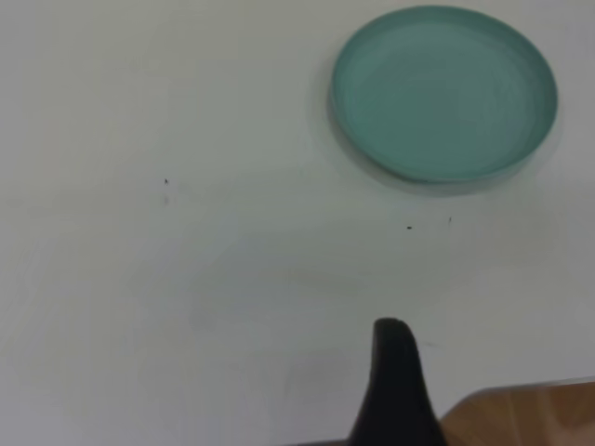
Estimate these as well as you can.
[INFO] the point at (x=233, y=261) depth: 468mm
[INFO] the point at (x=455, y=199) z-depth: 488mm
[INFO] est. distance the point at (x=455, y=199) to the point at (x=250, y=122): 197mm
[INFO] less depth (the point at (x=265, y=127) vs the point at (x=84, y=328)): the point at (x=84, y=328)
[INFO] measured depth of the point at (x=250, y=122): 527mm
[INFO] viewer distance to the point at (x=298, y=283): 459mm
